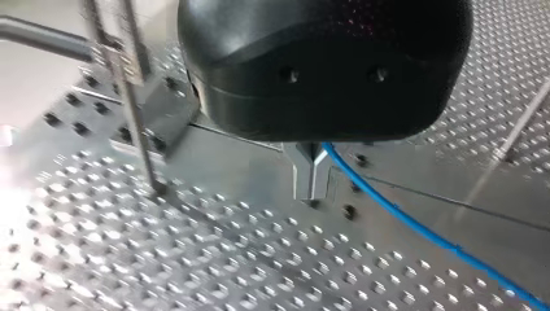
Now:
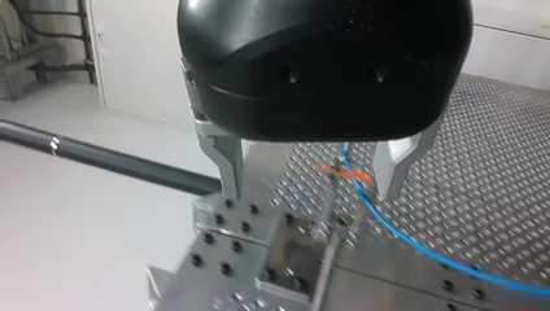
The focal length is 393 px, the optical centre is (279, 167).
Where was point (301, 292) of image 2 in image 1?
[155, 151]
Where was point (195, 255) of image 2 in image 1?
[48, 113]
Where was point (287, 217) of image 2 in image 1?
[168, 79]
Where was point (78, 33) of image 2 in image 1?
out of view
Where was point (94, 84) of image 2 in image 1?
out of view
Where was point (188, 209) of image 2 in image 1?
hidden
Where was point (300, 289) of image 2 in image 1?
[154, 148]
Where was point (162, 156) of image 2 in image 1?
hidden
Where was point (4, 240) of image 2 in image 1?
out of view
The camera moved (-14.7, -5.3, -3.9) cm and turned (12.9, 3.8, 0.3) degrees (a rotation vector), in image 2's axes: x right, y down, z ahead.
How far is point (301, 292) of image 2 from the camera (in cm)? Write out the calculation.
Match in image 1: (155, 151)
Lens distortion: small
Without the rotation = (155, 151) rotated by (-12.9, -3.8, -0.3) degrees = (123, 242)
Disparity in x = 123 − 301 = -178 px
Pixels from centre = 123 − 279 = -156 px
Depth = (focal length × move right − pixels from centre × move ahead) ÷ disparity = (393 × (-14.7) − (-156) × (-3.9)) ÷ (-178) = (-5777.1 − 608.4) ÷ (-178) = -6385.5 ÷ (-178) = 35.9 cm
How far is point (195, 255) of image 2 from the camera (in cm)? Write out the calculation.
Match in image 1: (48, 113)
Lens distortion: small
Without the rotation = (48, 113) rotated by (-12.9, -3.8, -0.3) degrees = (13, 203)
Disparity in x = 13 − 195 = -182 px
Pixels from centre = 13 − 279 = -266 px
Depth = (focal length × move right − pixels from centre × move ahead) ÷ disparity = (393 × (-14.7) − (-266) × (-3.9)) ÷ (-182) = (-5777.1 − 1037.4) ÷ (-182) = -6814.5 ÷ (-182) = 37.4 cm
